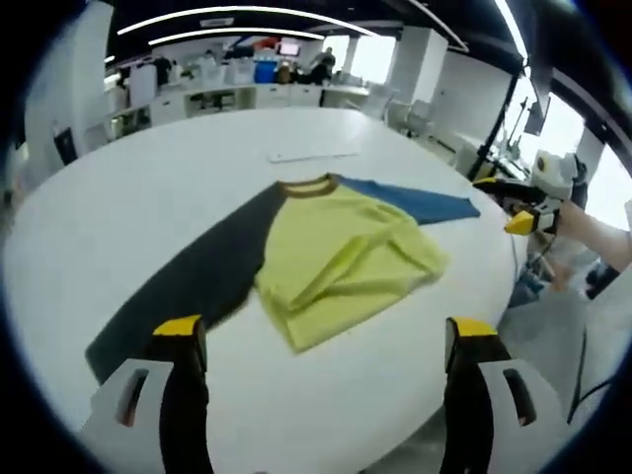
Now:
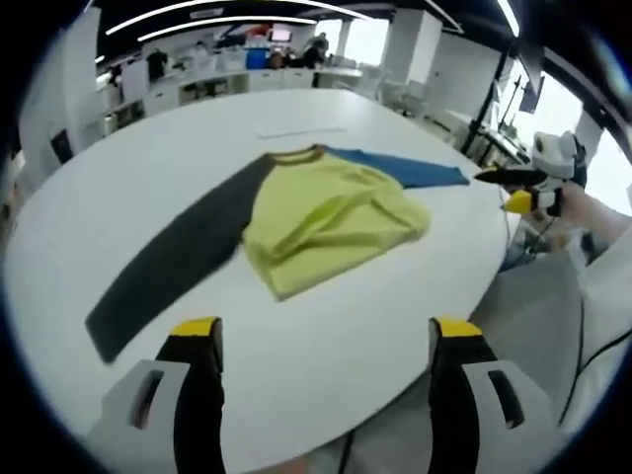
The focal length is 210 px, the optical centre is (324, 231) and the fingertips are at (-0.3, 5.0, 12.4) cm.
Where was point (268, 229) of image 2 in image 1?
[283, 276]
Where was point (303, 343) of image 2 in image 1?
[322, 395]
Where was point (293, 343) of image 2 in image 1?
[312, 395]
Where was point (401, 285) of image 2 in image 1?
[418, 333]
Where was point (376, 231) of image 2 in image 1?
[395, 277]
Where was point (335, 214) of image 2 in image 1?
[353, 259]
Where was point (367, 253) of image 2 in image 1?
[386, 300]
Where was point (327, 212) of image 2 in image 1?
[345, 257]
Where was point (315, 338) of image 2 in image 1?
[333, 390]
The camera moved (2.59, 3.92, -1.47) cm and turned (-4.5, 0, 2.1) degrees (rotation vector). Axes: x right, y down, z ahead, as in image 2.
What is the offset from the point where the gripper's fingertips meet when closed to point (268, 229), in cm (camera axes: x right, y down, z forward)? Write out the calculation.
In image 1: (283, 276)
Lens distortion: small
With the camera's turn undone = (283, 276) rotated by (4.5, 0, -2.1) degrees = (285, 260)
Parallax in y = 260 - 229 = 31 px
Pixels from centre = 260 - 231 = 29 px
Depth = (focal length * move down - pixels from centre * move ahead) / parallax = (210 * 3.92 - 29 * (-1.47)) / 31 = (823.2 - (-42.63)) / 31 = 865.83 / 31 = 27.9 cm
Right of the camera ~ -7.7 cm
Down from the camera ~ -0.3 cm
From the fingertips = (right, down, depth) - fingertips = (-7.7, -0.3, 27.9) - (-0.3, 5.0, 12.4) = (-7.4, -5.3, 15.5) cm
Is that point where the fingertips would close? no
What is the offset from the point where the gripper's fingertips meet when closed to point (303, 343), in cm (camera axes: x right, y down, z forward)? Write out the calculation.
In image 1: (322, 395)
Lens distortion: too large to triangulate
Estimated depth ~ 19.6 cm
Right of the camera ~ -2.2 cm
Down from the camera ~ 11.6 cm
From the fingertips = (right, down, depth) - fingertips = (-2.2, 11.6, 19.6) - (-0.3, 5.0, 12.4) = (-1.9, 6.6, 7.2) cm
Is that point where the fingertips would close? no
